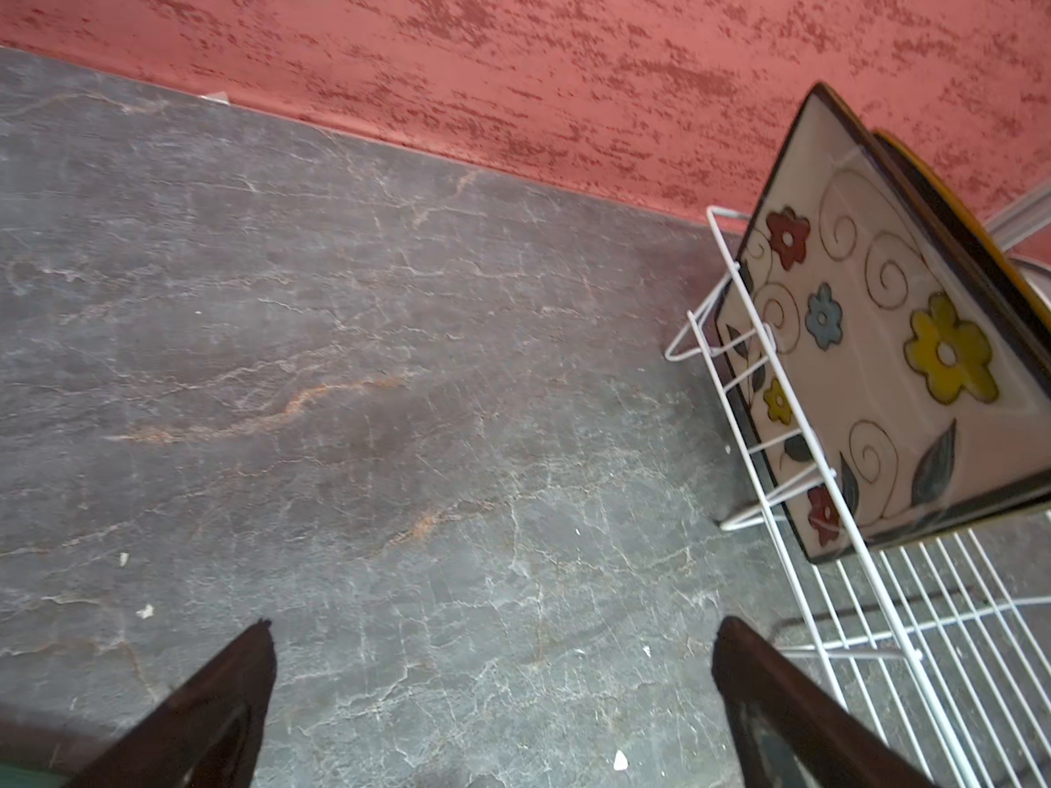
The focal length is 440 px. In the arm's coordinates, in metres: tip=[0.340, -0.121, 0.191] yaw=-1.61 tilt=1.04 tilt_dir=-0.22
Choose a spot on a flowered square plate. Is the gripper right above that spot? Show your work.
Flowered square plate: at (962, 423)
Where the gripper would land: (394, 671)
Offset right in the image ≈ 0.215 m
Offset up in the image ≈ 0.081 m
Image right, in the arm's axes = (cos(yaw), sin(yaw)) = (cos(-1.61), sin(-1.61)) = (-0.039, -0.999)
Image up, in the arm's axes = (-sin(yaw), cos(yaw)) = (0.999, -0.039)
Move = offset right × image right + offset up × image up = 0.215 × (-0.039, -0.999) + 0.081 × (0.999, -0.039) = (0.073, -0.218) m
Goal = tip + move = (0.340, -0.121) + (0.073, -0.218) = (0.413, -0.339) m
Distance to move = √(0.073² + (-0.218)²) = 0.230 m
Lined up (within 0.02 m)? 0.230 ≥ 0.02, so no
